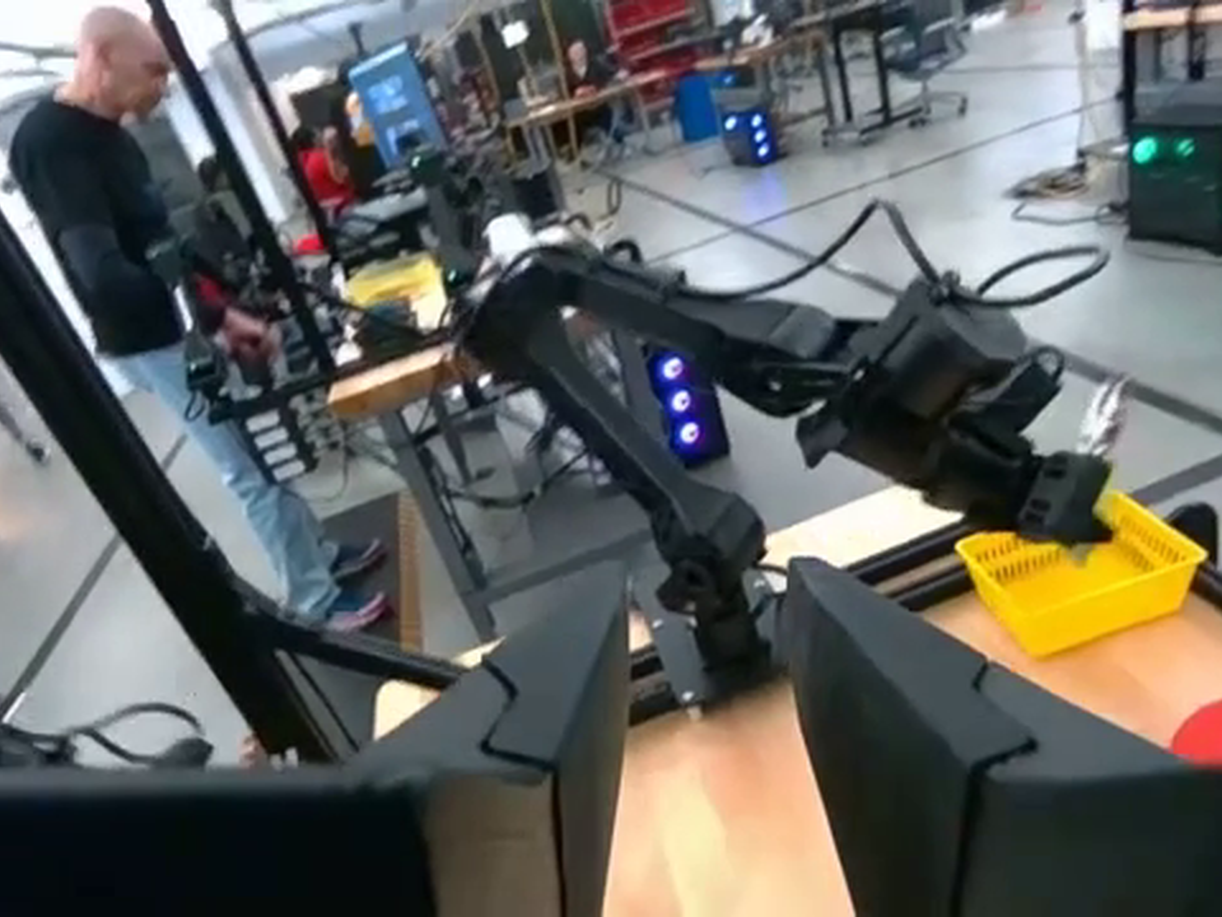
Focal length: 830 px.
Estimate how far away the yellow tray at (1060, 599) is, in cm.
63.9
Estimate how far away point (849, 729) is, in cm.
8.3
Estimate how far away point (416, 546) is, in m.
2.74
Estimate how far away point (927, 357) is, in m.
0.49
